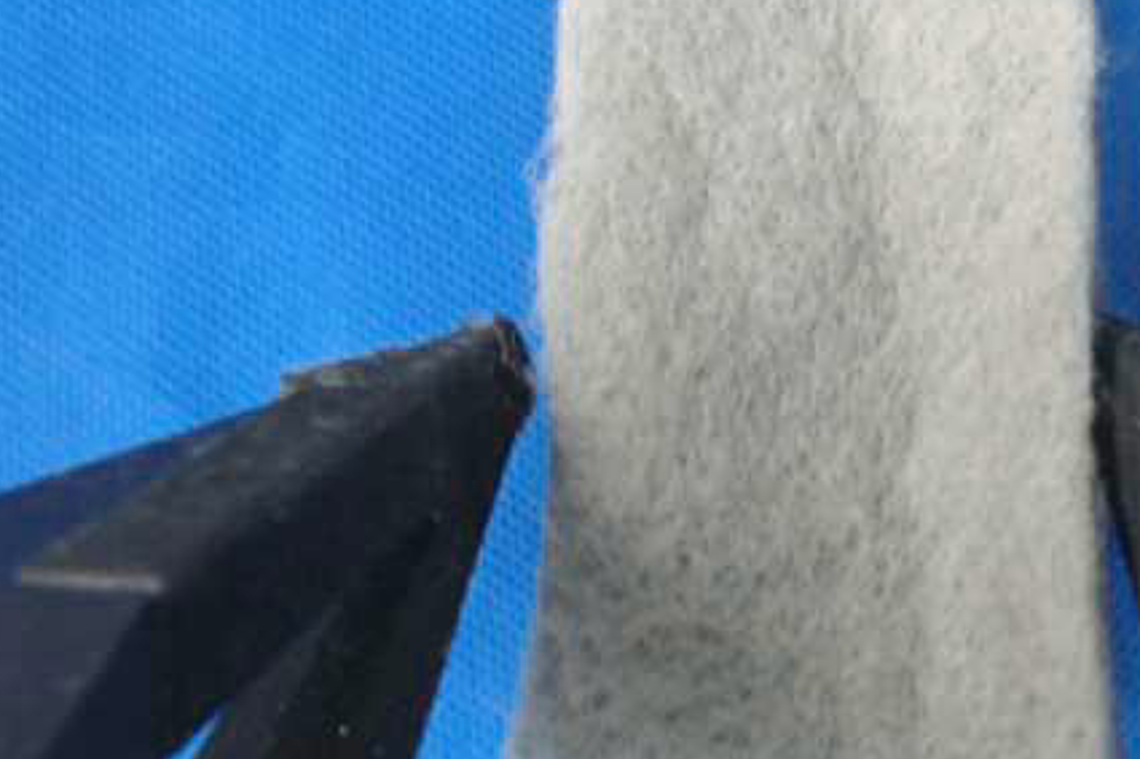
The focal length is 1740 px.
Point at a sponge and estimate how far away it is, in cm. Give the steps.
Position in the image: (768, 65)
Edges: (540, 257), (1090, 257)
Span in pixels = 1090 - 540 = 550 px
Physical span ~ 5.1 cm
Depth = focal length * physical span / span in pixels = 1740 * 5.1 / 550 = 16.1 cm
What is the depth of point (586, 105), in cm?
16.3
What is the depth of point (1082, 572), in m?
0.160
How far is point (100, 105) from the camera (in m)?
0.192
